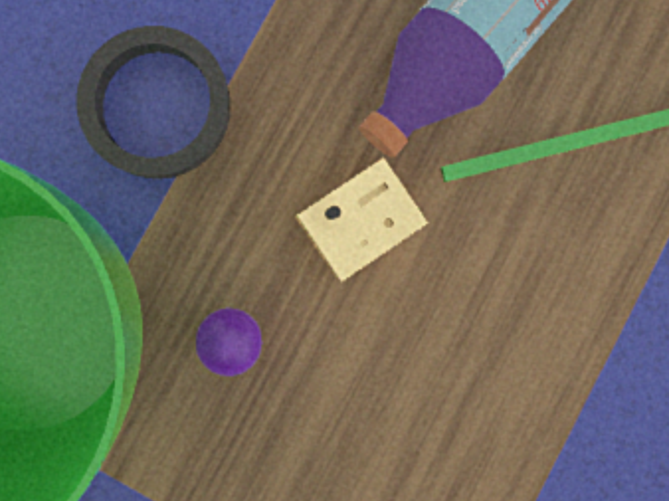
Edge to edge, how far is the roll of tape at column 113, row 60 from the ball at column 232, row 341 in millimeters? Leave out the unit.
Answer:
94
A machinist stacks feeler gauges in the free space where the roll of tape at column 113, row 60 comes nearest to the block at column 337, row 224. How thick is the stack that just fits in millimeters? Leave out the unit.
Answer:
71
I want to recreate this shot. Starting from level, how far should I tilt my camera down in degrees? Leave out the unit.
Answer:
86
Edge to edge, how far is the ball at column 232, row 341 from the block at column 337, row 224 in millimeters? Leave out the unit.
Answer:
60
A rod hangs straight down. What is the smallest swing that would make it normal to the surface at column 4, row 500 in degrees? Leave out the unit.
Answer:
81
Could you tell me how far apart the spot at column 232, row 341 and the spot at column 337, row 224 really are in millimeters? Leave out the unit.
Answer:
98
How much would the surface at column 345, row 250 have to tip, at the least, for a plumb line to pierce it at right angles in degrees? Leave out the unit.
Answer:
0
